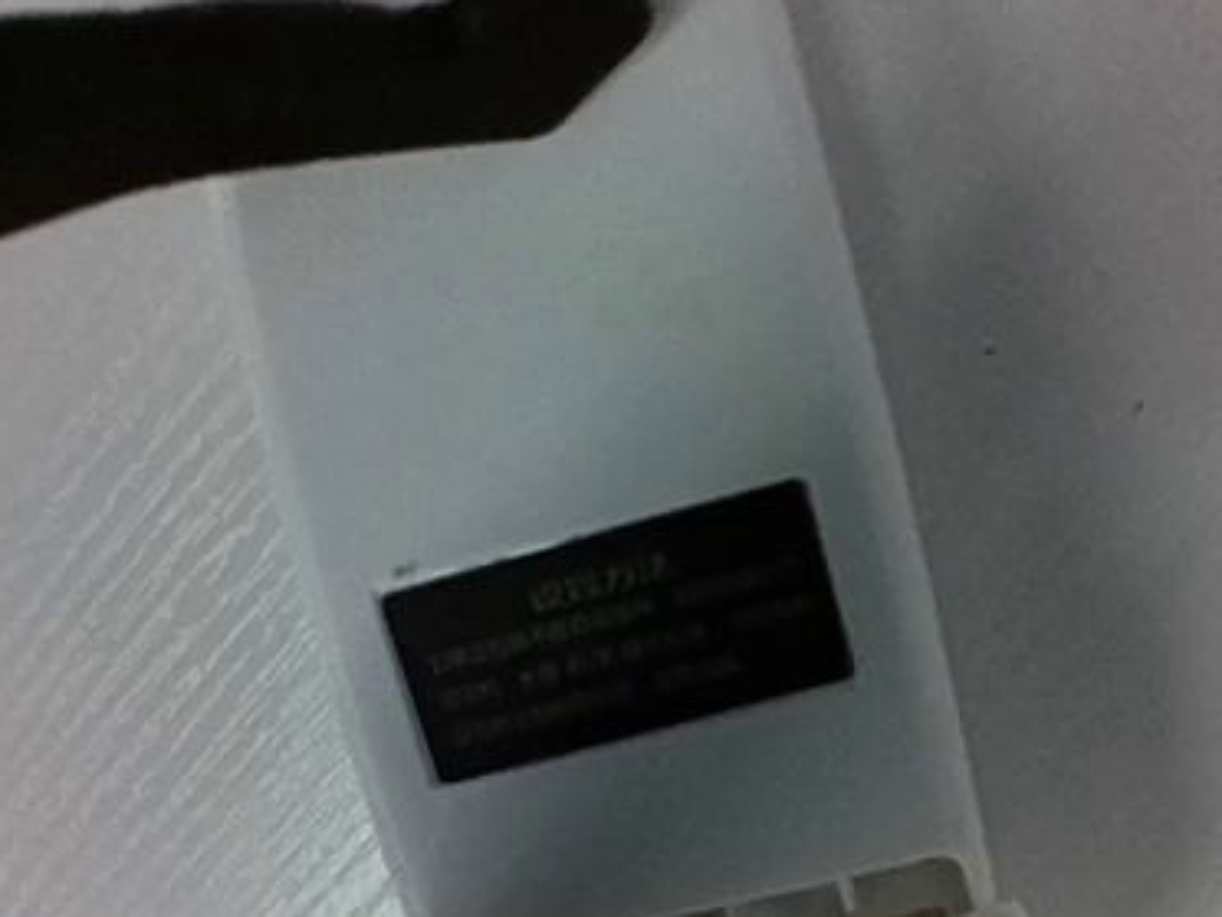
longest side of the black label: 3.7 centimetres
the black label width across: 1.7 centimetres
